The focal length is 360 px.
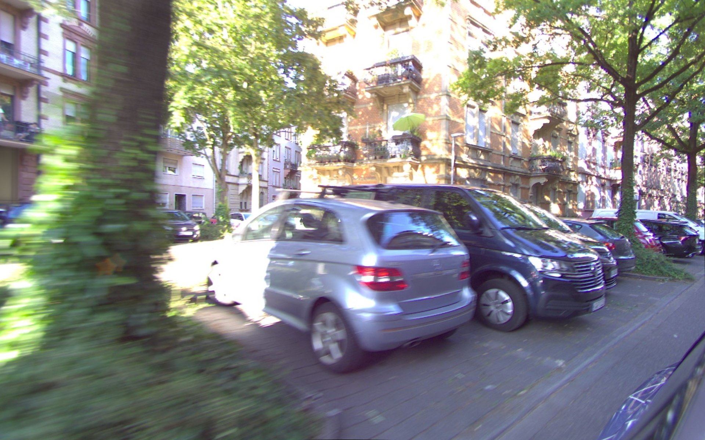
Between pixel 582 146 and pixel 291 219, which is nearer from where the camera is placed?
pixel 291 219

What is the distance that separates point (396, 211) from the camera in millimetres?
3567

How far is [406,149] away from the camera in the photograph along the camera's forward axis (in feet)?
54.5

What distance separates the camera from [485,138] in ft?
61.2

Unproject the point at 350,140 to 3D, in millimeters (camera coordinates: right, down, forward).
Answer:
(158, -3594, 18024)

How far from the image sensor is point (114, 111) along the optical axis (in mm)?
2157

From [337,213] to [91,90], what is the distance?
2225mm

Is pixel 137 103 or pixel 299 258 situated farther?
pixel 299 258

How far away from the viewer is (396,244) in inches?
130

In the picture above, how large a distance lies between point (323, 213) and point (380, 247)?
0.95m

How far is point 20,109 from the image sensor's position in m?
20.1

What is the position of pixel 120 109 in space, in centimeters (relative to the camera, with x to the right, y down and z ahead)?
(-135, -61, 218)

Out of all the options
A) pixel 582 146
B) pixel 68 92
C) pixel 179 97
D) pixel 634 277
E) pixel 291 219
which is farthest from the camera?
pixel 582 146

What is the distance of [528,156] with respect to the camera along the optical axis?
71.3 ft

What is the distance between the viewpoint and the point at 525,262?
4.58 m

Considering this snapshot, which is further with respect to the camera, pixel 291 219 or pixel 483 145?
pixel 483 145

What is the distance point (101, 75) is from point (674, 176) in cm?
6795

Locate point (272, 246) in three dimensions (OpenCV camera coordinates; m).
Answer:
(-0.89, 0.35, 4.32)

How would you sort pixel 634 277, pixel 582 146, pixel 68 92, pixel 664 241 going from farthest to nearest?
pixel 582 146 > pixel 664 241 > pixel 634 277 > pixel 68 92

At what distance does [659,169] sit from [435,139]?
146 ft

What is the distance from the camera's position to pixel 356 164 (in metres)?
18.5

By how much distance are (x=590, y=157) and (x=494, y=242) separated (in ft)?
98.1

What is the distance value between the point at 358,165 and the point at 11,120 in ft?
63.4
